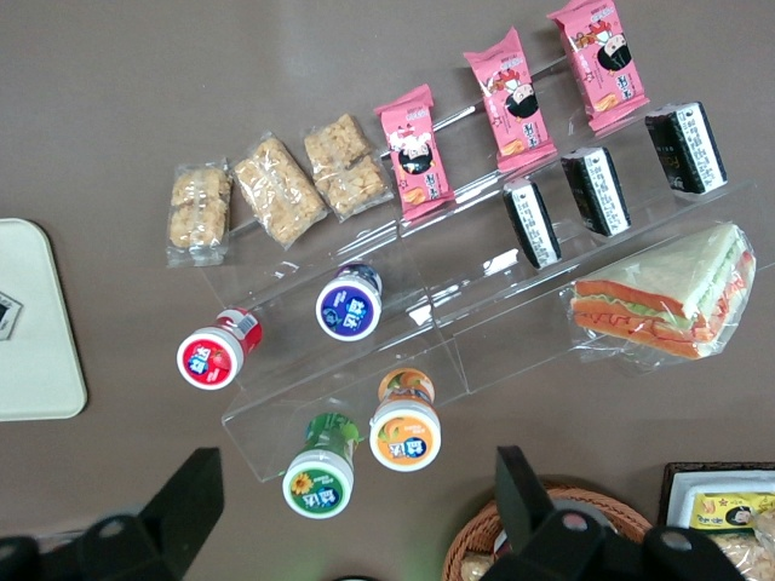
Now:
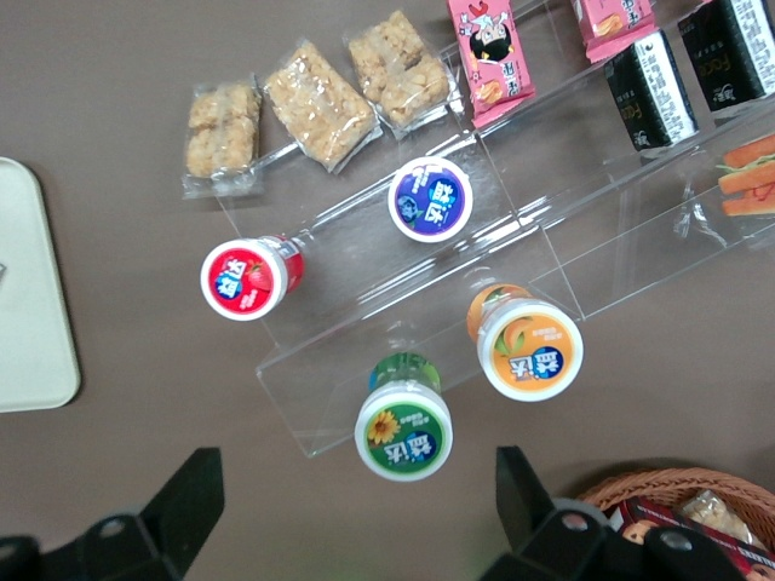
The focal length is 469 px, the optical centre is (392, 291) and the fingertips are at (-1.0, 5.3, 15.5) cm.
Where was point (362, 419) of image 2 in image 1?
[288, 476]
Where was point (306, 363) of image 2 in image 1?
[260, 416]
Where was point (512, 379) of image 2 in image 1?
[391, 457]
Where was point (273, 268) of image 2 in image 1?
[230, 353]
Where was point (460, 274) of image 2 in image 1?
[375, 356]
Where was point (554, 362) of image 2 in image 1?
[419, 447]
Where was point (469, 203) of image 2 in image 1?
[377, 313]
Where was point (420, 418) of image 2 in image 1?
[327, 479]
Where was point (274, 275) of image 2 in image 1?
[231, 359]
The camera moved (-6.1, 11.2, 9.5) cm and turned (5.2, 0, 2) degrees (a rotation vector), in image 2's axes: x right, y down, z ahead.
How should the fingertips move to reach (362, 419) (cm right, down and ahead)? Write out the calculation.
Same point in image 1: (288, 476)
Lens distortion: small
Corrected for the turn = (288, 476) rotated by (-5.2, 0, -2) degrees = (291, 531)
Shift in y = 531 - 419 = 112 px
Pixels from centre = 531 - 291 = 240 px
Depth = (focal length * move down - pixels from centre * move ahead) / shift = (469 * 11.2 - 240 * 9.5) / 112 = (5252.8 - 2280) / 112 = 2972.8 / 112 = 26.5 cm
Right of the camera = (x - centre x) * depth / focal length = (362 - 392) * 26.5 / 469 = -1.7 cm
Down from the camera = (y - centre y) * depth / focal length = (419 - 291) * 26.5 / 469 = 7.2 cm
From the fingertips = (right, down, depth) - fingertips = (-1.7, 7.2, 26.5) - (-1.0, 5.3, 15.5) = (-0.7, 1.9, 11.0) cm
Between the fingers? no
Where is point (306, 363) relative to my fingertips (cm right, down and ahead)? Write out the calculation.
Same point in image 1: (260, 416)
Lens distortion: small
Corrected for the turn = (260, 416) rotated by (-5.2, 0, -2) degrees = (261, 468)
Shift in y = 468 - 363 = 105 px
Pixels from centre = 468 - 291 = 177 px
Depth = (focal length * move down - pixels from centre * move ahead) / shift = (469 * 11.2 - 177 * 9.5) / 105 = (5252.8 - 1681.5) / 105 = 3571.3 / 105 = 34.0 cm
Right of the camera = (x - centre x) * depth / focal length = (306 - 392) * 34.0 / 469 = -6.2 cm
Down from the camera = (y - centre y) * depth / focal length = (363 - 291) * 34.0 / 469 = 5.2 cm
From the fingertips = (right, down, depth) - fingertips = (-6.2, 5.2, 34.0) - (-1.0, 5.3, 15.5) = (-5.2, -0.1, 18.5) cm
Between the fingers? no
